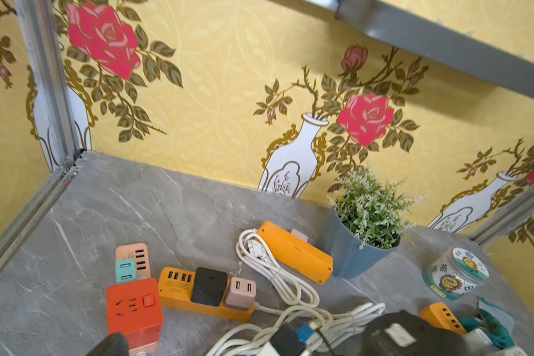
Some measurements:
> Would rotating the camera to the right push the orange strip further from the centre of view? Return JSON.
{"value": "yes"}
> Using clock directions with 12 straight ahead, is the orange strip nearer 9 o'clock or 3 o'clock for someone in front of the camera facing it? Return JSON.
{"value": "3 o'clock"}
> If the red cube socket were shoved to the left across the picture, would it head toward the middle or the edge? Return JSON.
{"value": "the edge"}
> Swinging the camera right or left: which one points it more away from the red cube socket? Return JSON.
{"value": "right"}
